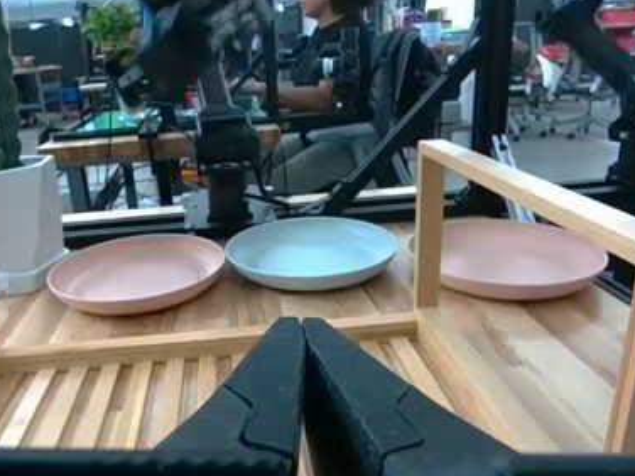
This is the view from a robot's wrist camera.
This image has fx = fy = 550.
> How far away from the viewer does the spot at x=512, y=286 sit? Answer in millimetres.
It's 535 millimetres away.
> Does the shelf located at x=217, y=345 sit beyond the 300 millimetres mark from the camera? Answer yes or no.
Yes.
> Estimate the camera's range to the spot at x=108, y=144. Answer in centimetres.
Maybe 158.5 centimetres.
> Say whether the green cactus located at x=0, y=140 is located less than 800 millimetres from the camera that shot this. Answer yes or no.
Yes.
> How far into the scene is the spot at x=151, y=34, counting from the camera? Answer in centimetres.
Maybe 49.5 centimetres.
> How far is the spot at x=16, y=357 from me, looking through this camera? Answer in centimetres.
Depth: 42.5 centimetres.
